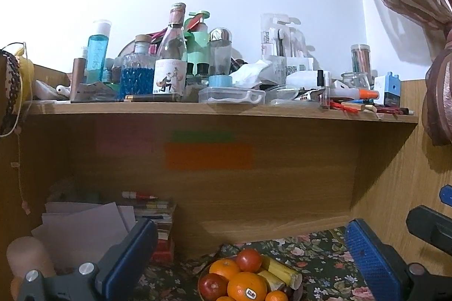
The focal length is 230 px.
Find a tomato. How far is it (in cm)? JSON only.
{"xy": [248, 260], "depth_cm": 37.2}
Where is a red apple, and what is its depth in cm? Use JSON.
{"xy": [213, 286], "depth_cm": 32.8}
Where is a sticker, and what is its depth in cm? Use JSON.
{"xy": [248, 291], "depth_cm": 31.6}
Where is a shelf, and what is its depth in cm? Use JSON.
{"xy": [215, 109], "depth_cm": 29.6}
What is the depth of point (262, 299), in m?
0.319
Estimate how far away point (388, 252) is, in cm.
7.5
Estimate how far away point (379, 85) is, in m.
0.453
